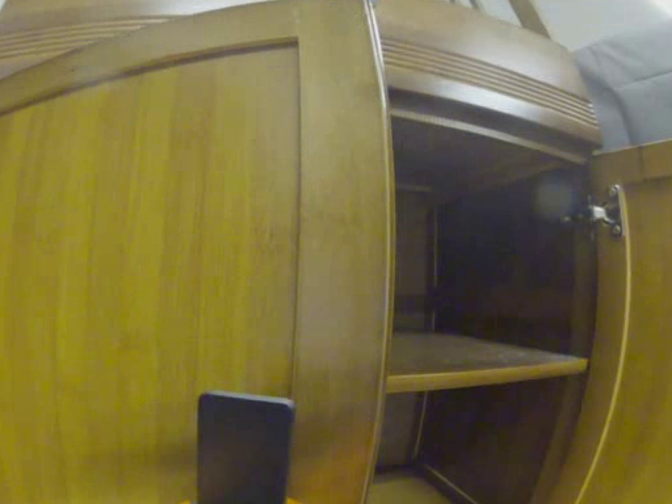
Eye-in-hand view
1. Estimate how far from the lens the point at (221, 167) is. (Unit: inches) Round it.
Around 7 in
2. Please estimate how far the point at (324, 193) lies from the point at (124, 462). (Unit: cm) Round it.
Around 18 cm
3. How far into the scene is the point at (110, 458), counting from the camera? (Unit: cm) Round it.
Around 17 cm
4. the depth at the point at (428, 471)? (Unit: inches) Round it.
Around 25 in
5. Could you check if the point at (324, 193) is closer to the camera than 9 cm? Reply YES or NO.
NO
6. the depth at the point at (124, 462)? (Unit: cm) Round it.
Around 17 cm
